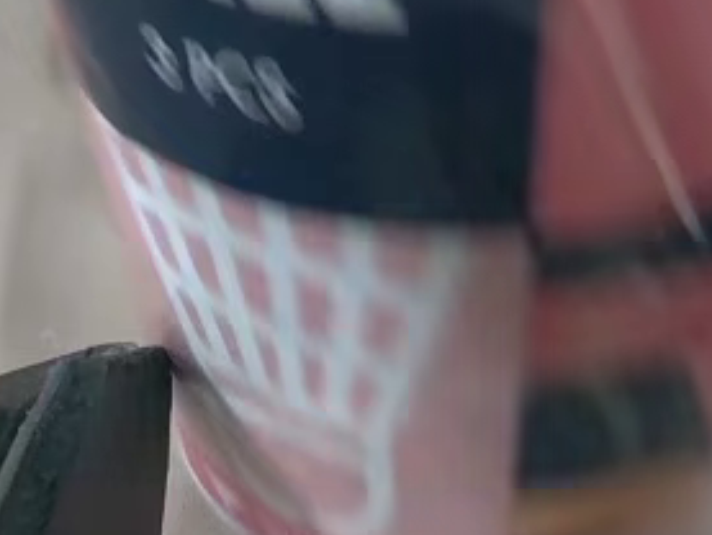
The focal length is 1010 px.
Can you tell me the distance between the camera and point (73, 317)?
0.459ft

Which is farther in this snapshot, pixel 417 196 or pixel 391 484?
pixel 391 484

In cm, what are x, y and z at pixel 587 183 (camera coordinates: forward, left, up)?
(6.7, -1.5, 0.6)

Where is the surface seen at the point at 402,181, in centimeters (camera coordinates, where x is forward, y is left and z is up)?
(6.6, -0.3, 0.6)

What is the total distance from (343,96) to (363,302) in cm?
1.6

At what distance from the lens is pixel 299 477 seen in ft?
0.32

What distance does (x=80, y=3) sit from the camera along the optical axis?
0.07 metres

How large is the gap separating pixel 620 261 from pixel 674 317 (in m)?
0.01

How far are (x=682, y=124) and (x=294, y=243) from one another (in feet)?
0.09

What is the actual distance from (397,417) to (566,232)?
2.3cm

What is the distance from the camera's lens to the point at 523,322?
7.3cm

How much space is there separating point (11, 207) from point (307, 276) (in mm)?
97

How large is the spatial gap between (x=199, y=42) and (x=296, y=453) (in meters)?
0.04

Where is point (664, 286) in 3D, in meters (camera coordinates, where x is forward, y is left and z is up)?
(0.078, -0.024, -0.001)

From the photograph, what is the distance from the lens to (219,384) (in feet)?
0.30

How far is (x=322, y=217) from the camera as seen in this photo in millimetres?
69

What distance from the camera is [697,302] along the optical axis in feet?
0.27

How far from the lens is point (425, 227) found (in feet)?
0.22

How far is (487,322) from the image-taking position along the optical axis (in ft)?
0.24

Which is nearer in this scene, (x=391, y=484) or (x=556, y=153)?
(x=556, y=153)
